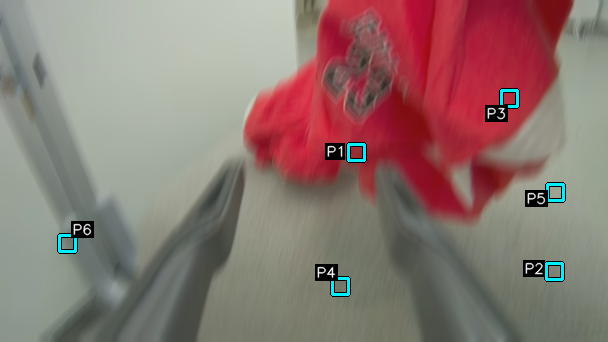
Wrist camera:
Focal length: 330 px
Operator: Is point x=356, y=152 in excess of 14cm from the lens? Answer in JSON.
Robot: {"estimate": true}
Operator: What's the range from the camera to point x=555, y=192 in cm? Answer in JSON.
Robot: {"estimate_cm": 34.0}
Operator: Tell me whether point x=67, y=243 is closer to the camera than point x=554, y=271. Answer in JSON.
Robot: {"estimate": false}
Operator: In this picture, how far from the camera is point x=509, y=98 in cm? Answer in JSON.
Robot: {"estimate_cm": 14.6}
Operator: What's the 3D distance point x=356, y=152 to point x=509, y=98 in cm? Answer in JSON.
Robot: {"estimate_cm": 7.9}
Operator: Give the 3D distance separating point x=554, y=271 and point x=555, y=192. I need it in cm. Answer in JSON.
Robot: {"estimate_cm": 11.0}
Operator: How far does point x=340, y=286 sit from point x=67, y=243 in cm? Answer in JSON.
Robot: {"estimate_cm": 50.8}
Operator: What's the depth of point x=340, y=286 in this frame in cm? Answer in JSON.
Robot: {"estimate_cm": 30.0}
